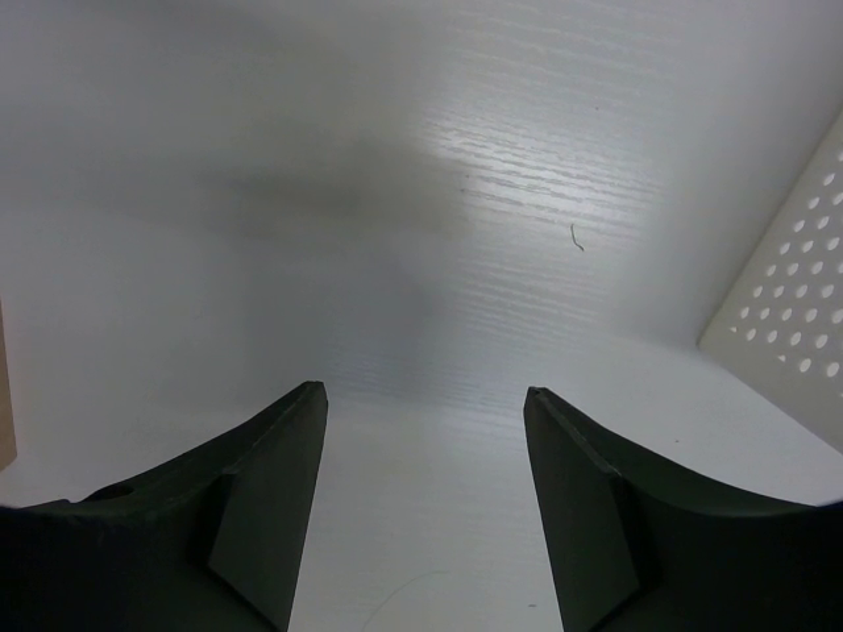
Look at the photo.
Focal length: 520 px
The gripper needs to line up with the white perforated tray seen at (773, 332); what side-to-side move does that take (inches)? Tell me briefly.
Probably 5.0 inches to the right.
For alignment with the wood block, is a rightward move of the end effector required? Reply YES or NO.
NO
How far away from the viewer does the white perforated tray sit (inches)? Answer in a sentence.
I'd say 7.2 inches.
